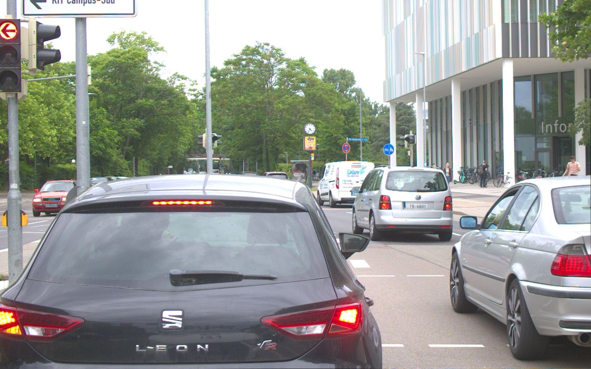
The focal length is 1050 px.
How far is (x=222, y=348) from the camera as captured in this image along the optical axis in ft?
13.2

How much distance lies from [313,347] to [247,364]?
0.29 metres

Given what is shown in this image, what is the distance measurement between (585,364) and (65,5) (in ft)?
35.8

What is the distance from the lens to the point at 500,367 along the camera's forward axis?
318 inches

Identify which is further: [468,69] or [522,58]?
[468,69]

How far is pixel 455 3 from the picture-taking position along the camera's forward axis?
79.8 metres

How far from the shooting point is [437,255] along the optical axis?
18.6 meters

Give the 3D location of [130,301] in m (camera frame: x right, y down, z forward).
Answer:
(-0.64, 0.47, 4.11)

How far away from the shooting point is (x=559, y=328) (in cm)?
705

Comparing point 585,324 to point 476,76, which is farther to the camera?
point 476,76

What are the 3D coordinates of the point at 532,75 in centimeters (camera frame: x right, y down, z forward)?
(1807, -791, 7973)

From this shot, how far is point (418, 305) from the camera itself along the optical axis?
11633 mm

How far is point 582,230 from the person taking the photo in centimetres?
714

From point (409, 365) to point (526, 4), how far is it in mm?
60784

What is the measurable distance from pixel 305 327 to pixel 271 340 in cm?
22

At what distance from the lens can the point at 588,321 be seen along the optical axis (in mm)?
6669

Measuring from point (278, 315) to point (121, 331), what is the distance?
618 mm

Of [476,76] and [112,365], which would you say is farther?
[476,76]

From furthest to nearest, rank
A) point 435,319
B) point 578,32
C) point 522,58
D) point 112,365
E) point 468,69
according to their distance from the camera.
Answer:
point 468,69 → point 522,58 → point 578,32 → point 435,319 → point 112,365

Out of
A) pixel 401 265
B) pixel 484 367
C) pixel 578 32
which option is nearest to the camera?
pixel 484 367

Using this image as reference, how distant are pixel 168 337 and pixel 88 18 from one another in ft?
41.6

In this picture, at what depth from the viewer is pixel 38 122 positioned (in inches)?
2906

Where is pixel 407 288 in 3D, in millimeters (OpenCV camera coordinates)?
(1437, 1356, 13342)
